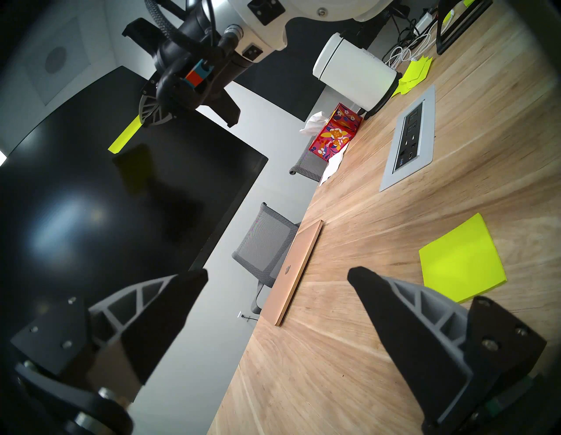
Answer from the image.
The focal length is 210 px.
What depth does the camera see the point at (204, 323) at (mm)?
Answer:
Close to 2182 millimetres.
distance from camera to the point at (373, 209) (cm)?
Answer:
The point at (373, 209) sits about 38.8 centimetres away.
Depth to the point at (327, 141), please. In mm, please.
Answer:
About 911 millimetres from the camera.
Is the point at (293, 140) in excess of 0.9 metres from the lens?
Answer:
yep
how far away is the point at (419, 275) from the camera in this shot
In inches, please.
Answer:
The depth is 8.5 inches.
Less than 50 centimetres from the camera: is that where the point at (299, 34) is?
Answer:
nope
